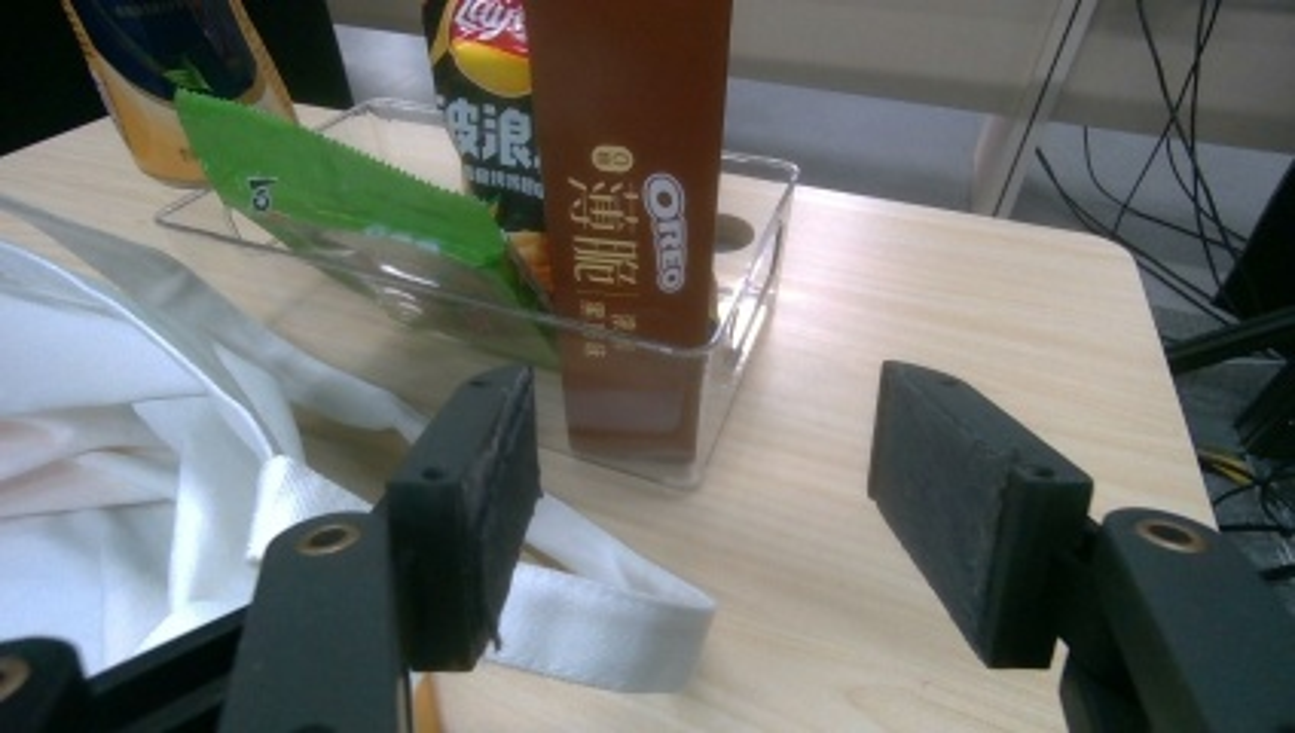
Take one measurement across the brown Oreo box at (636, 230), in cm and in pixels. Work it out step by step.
Real size ≈ 5.2 cm
Opposite edges: (548, 230), (713, 230)
Apparent size = 713 − 548 = 165 px
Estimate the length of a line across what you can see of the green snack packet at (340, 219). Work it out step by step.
Real size ≈ 12.0 cm
Opposite edges: (199, 161), (538, 301)
Apparent size = √((538 − 199)² + (301 − 161)²) = 367 px
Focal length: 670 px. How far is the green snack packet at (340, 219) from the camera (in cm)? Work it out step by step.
Depth = focal length × real size ÷ apparent size = 670 × 12.0 ÷ 367 = 21.9 cm
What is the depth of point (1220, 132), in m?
1.241
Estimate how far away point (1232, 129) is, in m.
1.233
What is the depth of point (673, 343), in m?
0.229
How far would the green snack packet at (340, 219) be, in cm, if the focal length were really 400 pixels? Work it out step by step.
Depth = focal length × real size ÷ apparent size = 400 × 12.0 ÷ 367 = 13.1 cm
